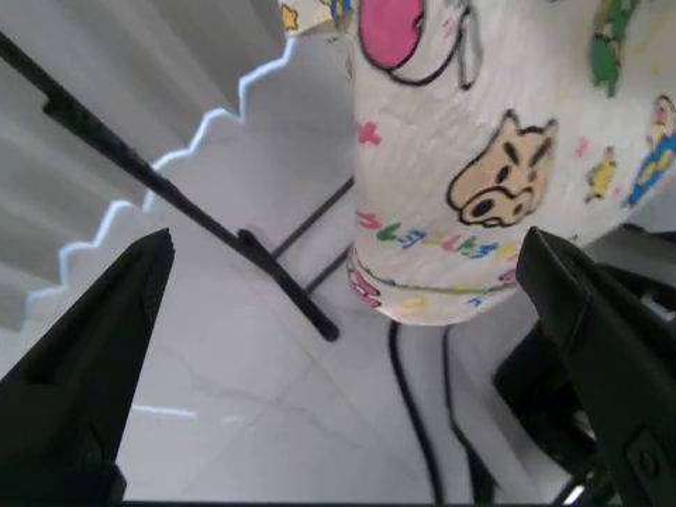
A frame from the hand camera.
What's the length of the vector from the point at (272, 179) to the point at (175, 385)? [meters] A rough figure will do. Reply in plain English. It's about 0.6 metres.
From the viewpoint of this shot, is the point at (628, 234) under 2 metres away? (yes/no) yes
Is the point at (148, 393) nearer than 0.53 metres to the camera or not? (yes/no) no
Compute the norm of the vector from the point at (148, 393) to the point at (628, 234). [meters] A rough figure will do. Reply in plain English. 1.1 metres or so.
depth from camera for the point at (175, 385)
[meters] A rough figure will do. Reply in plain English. 1.1 metres, roughly.
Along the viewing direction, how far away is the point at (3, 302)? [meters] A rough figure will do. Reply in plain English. 1.3 metres, roughly.
